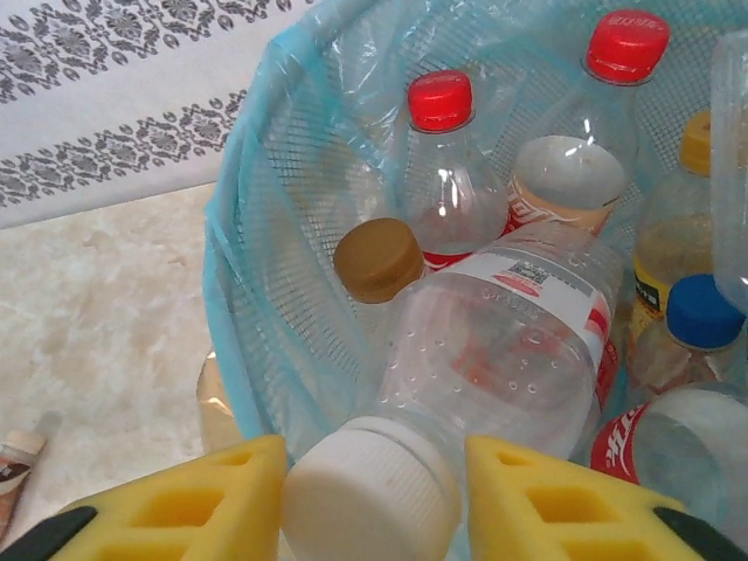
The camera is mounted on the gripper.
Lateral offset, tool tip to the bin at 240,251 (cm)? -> 4.5 centimeters to the left
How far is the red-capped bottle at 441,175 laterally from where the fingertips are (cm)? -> 3.4 centimeters to the right
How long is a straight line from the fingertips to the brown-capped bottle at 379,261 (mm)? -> 116 millimeters
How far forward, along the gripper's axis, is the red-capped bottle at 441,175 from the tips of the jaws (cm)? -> 16.6 centimeters
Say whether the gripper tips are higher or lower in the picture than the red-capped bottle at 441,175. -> lower
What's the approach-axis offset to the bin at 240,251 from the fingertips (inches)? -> 2.9 inches
